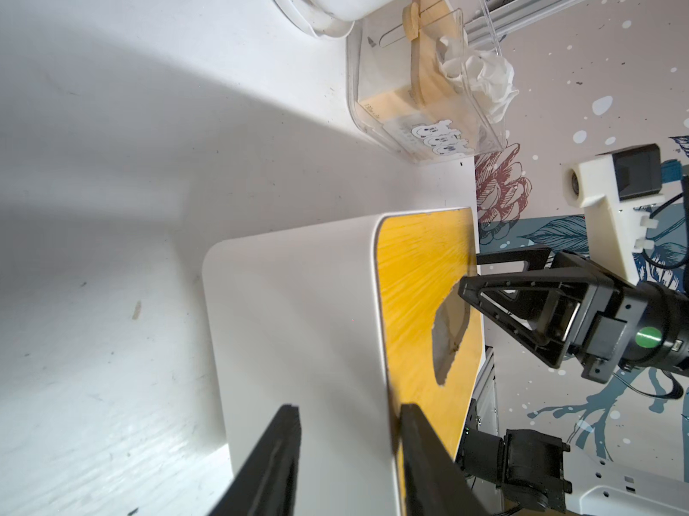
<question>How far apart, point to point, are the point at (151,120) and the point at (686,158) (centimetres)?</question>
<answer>80.7 cm.</answer>
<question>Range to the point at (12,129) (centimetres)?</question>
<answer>10.9 cm.</answer>
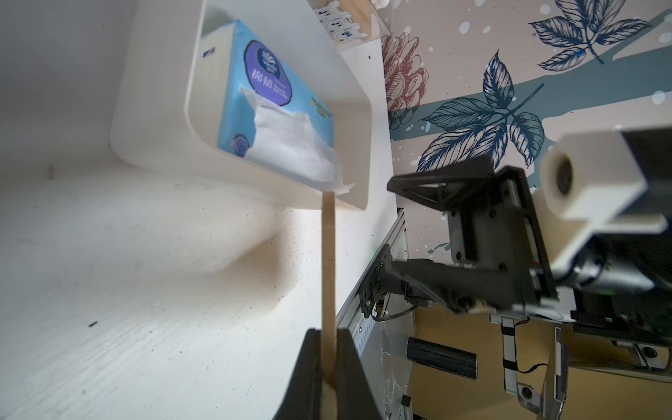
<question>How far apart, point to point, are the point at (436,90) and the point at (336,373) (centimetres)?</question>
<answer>75.7 cm.</answer>
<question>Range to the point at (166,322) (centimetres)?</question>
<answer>17.6 cm.</answer>
